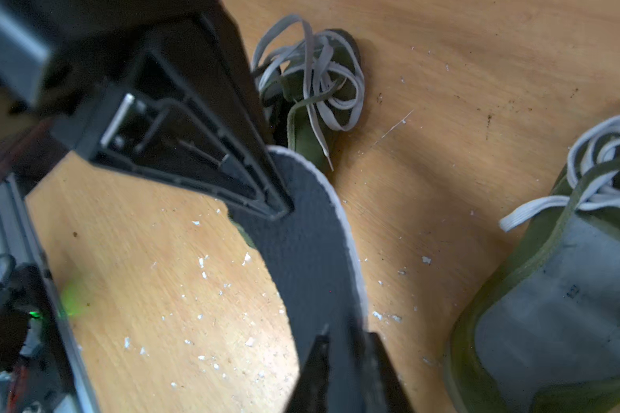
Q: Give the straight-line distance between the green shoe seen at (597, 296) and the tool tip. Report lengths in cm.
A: I estimate 19.2 cm.
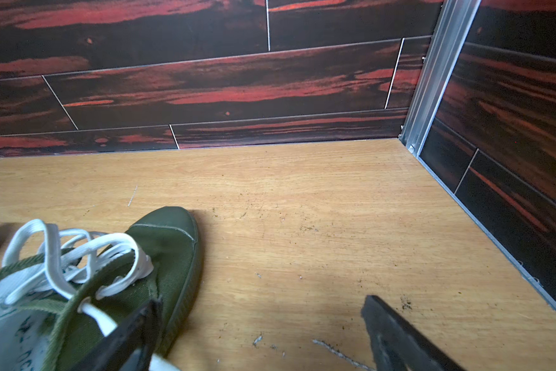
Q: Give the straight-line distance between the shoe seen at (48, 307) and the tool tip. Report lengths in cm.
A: I estimate 14.9 cm.
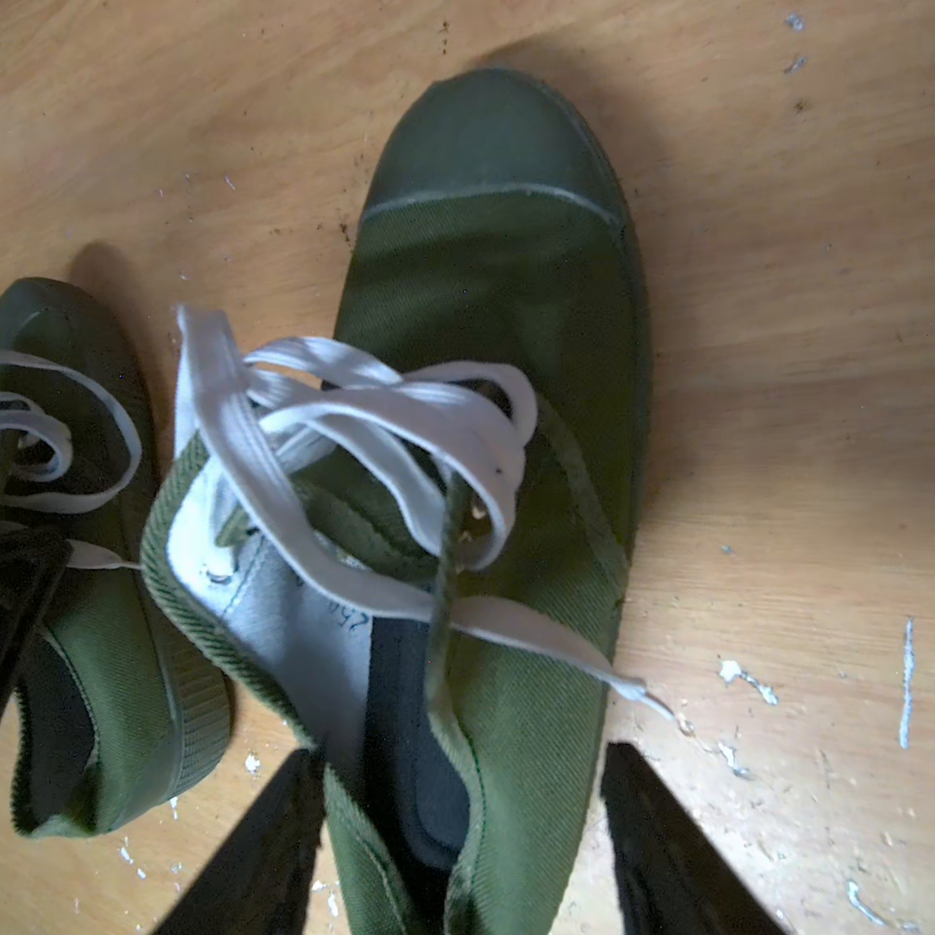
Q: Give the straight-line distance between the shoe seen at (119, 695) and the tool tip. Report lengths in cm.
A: I estimate 18.5 cm.
